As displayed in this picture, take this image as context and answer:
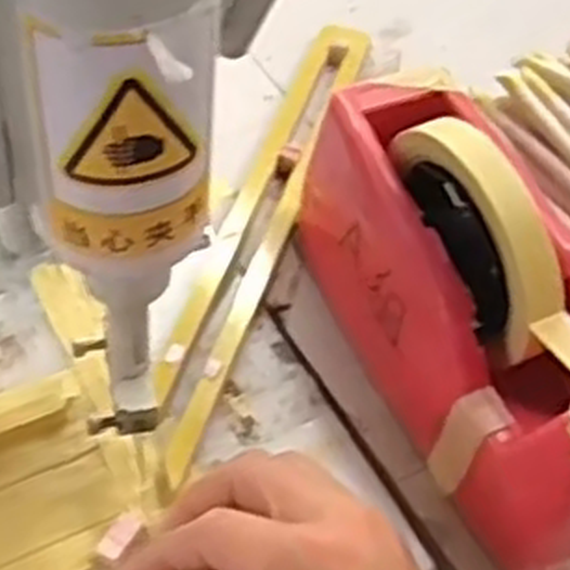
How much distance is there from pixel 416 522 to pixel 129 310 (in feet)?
0.492

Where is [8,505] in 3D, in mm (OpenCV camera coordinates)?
(-110, 88, 433)

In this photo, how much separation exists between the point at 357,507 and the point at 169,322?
13.7cm

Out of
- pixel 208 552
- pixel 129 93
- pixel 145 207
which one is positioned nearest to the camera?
pixel 129 93

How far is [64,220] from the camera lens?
1.058 feet

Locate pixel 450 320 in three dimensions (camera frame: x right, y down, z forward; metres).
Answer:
(0.063, 0.013, 0.423)

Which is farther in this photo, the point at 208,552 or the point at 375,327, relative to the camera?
the point at 375,327

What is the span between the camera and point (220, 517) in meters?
0.394

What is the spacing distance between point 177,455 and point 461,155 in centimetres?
16.6

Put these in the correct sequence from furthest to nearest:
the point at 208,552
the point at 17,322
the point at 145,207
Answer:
the point at 17,322 → the point at 208,552 → the point at 145,207

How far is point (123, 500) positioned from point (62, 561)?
3.5 centimetres

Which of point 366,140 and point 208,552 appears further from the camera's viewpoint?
point 366,140

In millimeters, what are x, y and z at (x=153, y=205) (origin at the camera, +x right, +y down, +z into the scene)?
(-39, -24, 319)

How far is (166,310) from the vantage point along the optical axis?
49.4cm

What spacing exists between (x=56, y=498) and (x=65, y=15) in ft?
0.770

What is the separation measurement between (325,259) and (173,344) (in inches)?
3.22

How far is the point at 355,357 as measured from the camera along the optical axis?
0.492m

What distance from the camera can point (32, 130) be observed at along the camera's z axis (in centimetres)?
30.1

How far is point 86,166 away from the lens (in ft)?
0.988

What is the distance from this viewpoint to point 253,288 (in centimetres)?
51.0

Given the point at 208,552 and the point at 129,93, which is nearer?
the point at 129,93

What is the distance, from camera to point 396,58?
0.622 m

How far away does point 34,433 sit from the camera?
1.478 ft
